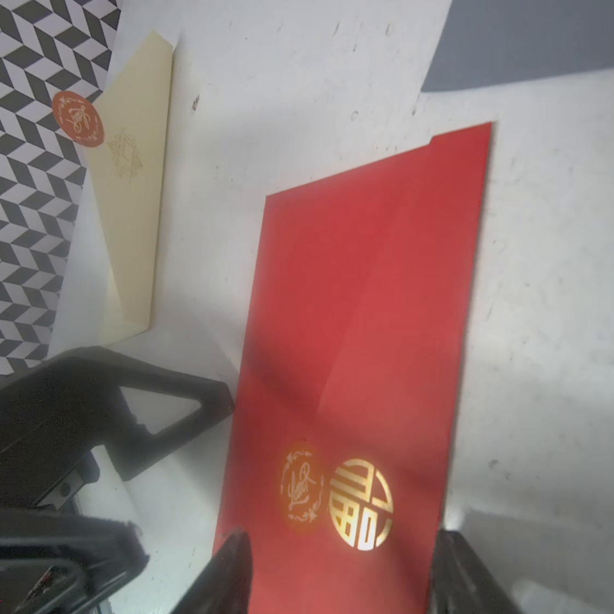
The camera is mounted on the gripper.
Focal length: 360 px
If a pointer moved straight across the picture from right to left, would it pass the gold seal at 356,478 before the round orange seal at 77,116? -> yes
Shifting my gaze from the round orange seal at 77,116 to the gold seal at 356,478 in this shot, do my eyes move right or left? -> right
Advising a photographer using on-camera flash on two matching objects: which risks being underexposed, the round orange seal at 77,116 or the gold seal at 356,478? -> the round orange seal
